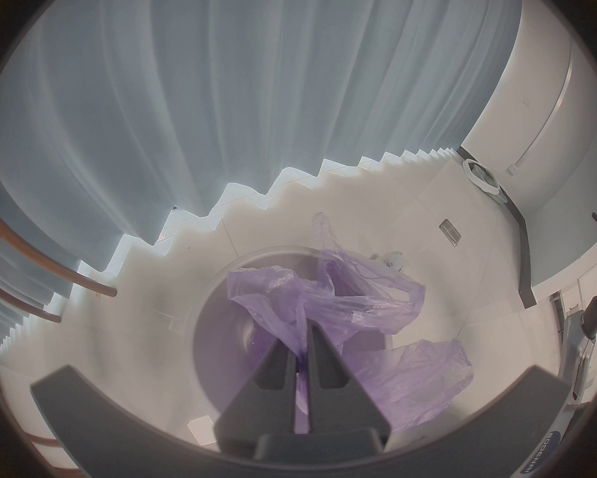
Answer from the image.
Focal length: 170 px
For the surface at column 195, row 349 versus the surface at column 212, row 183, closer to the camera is the surface at column 195, row 349.
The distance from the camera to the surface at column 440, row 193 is 30 inches.
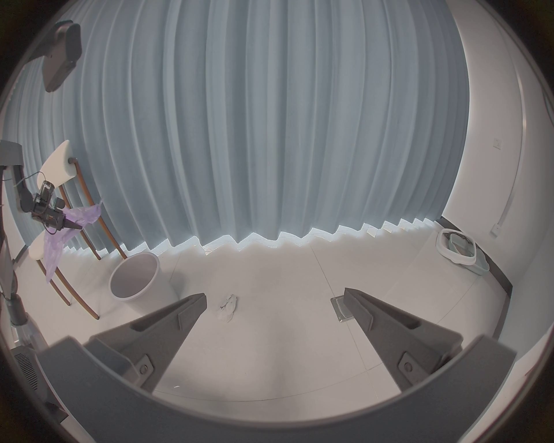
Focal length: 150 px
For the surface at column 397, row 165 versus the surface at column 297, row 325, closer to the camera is the surface at column 297, row 325.
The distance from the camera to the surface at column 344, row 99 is 21 inches.
